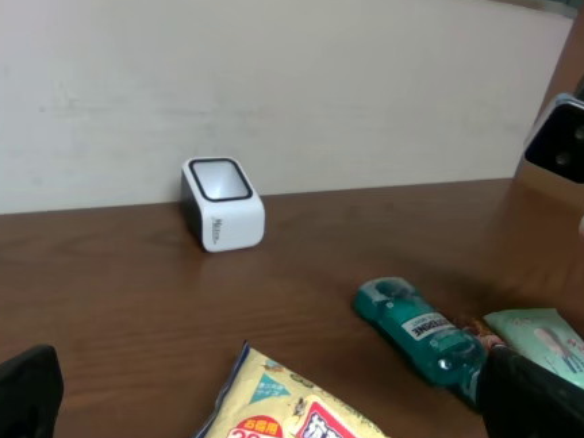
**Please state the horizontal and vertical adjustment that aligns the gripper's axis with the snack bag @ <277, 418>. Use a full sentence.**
In the tool frame, pointing the fingers straight at the snack bag @ <277, 418> calls for a shift of 0.8 centimeters to the right and 17.9 centimeters down.

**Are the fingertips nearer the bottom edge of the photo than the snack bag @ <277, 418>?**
No.

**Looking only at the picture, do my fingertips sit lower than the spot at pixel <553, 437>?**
No.

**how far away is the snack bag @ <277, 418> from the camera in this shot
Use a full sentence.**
The image puts the snack bag @ <277, 418> at a depth of 29.3 centimeters.

